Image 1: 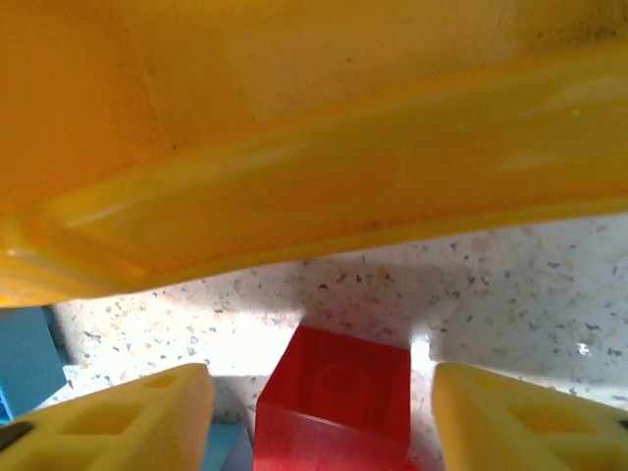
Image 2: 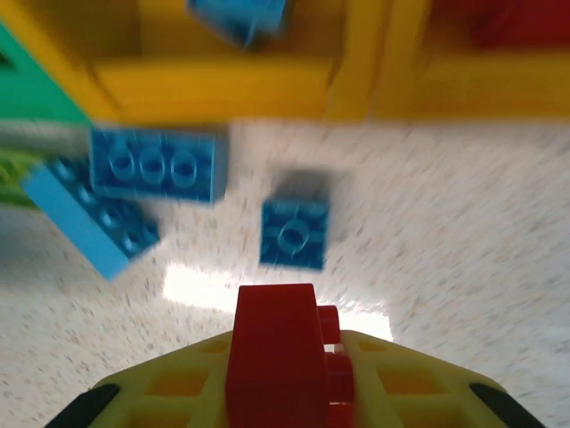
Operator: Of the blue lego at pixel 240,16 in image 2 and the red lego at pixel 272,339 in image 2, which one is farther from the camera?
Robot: The blue lego
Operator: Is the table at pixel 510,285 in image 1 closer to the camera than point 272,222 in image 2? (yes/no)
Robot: Yes
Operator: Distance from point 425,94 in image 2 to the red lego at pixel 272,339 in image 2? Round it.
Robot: 10 cm
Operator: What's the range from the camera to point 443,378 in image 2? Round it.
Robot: 6 cm
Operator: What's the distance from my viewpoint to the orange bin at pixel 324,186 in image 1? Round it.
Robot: 5 cm
